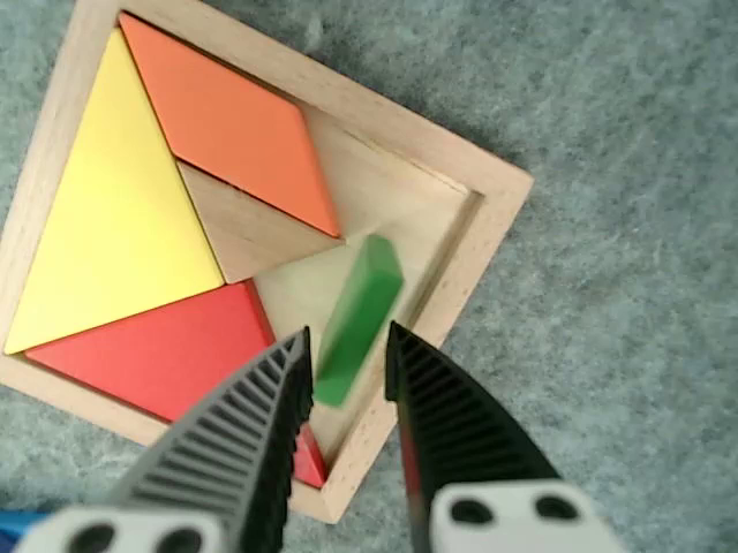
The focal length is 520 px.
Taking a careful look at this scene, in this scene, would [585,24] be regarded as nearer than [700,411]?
Yes

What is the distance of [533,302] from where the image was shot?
15.6 centimetres

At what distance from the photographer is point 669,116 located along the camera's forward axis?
0.472 feet

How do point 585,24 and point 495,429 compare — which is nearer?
point 495,429

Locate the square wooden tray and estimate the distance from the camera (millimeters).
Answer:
(497, 190), 140 millimeters

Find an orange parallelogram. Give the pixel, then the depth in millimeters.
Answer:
(231, 126), 134 millimeters

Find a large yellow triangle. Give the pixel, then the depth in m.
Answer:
(111, 219), 0.144 m

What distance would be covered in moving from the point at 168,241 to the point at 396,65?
0.079 metres

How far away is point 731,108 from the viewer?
0.468 feet

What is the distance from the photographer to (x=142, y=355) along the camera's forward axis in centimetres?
15.8

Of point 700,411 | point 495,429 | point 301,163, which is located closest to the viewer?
point 495,429

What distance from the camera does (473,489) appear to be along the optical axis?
0.076 meters

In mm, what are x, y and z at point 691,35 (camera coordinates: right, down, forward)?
(87, -65, 139)

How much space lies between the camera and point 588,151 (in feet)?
0.481

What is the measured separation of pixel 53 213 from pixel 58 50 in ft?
0.152

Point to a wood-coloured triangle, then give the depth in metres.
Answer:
(247, 232), 0.142 metres

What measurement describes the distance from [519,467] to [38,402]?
15.8 centimetres

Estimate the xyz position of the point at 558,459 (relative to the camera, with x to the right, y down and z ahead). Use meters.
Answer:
(0.061, 0.057, 0.167)

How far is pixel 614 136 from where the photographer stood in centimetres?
14.6

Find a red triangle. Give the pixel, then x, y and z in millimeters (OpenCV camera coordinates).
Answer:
(160, 351), at (-62, 22, 158)

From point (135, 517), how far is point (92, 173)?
0.101 m

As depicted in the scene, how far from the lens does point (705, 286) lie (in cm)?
15.3
